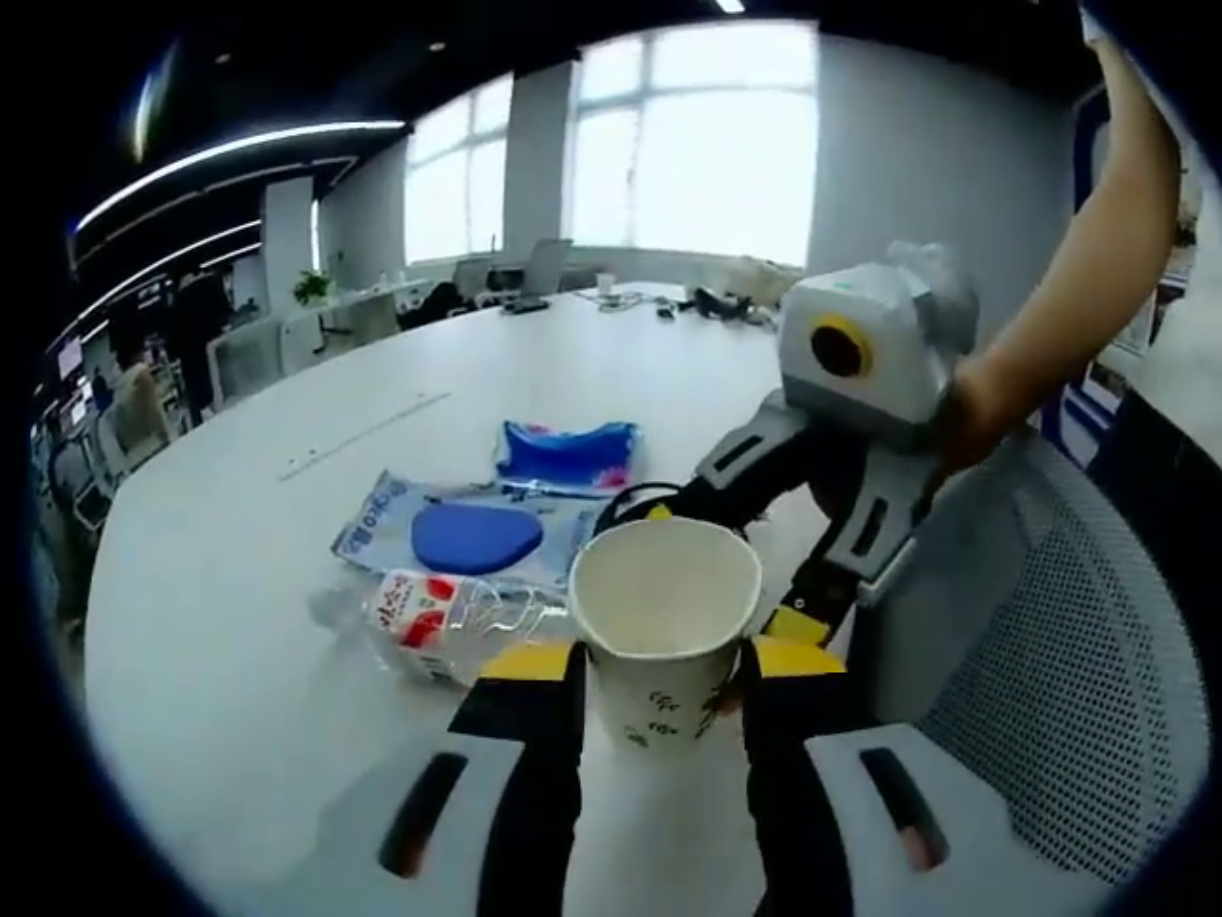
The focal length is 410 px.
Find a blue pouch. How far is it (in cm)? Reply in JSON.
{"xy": [566, 457], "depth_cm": 37.2}
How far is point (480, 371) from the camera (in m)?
0.631
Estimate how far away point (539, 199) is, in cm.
247.9
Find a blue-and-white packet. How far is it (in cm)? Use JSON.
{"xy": [388, 520], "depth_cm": 27.9}
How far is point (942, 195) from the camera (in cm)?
133.8
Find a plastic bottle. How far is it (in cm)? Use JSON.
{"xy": [436, 619], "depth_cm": 16.4}
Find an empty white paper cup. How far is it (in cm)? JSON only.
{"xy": [663, 627], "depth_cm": 14.3}
